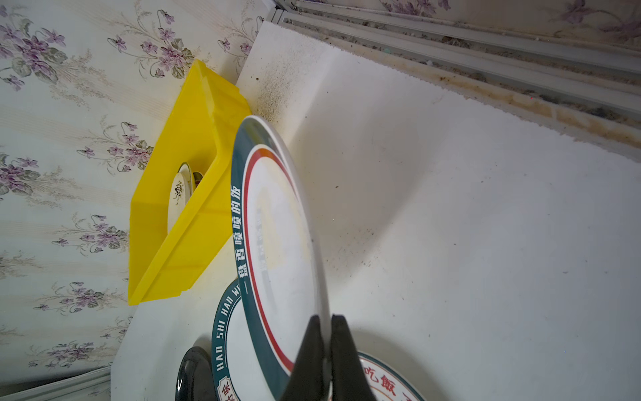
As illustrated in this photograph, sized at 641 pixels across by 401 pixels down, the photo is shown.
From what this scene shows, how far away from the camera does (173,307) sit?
516 mm

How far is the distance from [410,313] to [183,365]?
43.0 cm

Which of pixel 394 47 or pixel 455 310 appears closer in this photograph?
pixel 455 310

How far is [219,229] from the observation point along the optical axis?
0.370 metres

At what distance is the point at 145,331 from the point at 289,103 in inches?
27.06

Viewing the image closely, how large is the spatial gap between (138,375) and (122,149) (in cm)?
54.7

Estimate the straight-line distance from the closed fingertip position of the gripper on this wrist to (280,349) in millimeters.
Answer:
90

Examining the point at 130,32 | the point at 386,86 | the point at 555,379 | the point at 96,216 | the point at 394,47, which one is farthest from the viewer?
the point at 96,216

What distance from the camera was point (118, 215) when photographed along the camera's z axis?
1.831ft

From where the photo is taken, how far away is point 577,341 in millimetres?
136

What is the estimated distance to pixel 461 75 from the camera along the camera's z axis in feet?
0.708

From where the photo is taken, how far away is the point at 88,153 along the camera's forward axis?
0.467 m

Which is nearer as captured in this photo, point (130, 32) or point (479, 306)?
point (479, 306)

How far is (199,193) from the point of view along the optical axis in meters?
0.290

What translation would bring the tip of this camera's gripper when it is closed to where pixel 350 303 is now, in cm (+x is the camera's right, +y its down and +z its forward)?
(2.8, 5.2, 14.0)

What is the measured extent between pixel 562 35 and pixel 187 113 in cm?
52.6

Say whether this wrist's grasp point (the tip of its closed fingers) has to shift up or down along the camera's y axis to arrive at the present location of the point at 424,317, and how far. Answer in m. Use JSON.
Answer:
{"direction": "down", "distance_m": 0.043}

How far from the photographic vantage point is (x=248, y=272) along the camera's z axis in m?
0.209

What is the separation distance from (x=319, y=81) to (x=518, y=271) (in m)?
0.298

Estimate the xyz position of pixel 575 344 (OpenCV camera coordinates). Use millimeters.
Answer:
(153, 83, 136)

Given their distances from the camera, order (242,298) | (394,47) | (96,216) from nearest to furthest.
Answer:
(242,298)
(394,47)
(96,216)

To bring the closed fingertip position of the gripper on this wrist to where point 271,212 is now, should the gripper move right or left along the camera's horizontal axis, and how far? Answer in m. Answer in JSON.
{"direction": "left", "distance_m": 0.041}

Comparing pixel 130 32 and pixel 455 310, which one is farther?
pixel 130 32

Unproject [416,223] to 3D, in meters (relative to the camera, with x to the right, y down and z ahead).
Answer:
(0.084, 0.021, 0.205)

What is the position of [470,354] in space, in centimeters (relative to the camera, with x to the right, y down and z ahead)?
(10.8, 10.8, 16.7)

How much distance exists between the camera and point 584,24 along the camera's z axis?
0.173 meters

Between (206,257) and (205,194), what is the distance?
17.3 centimetres
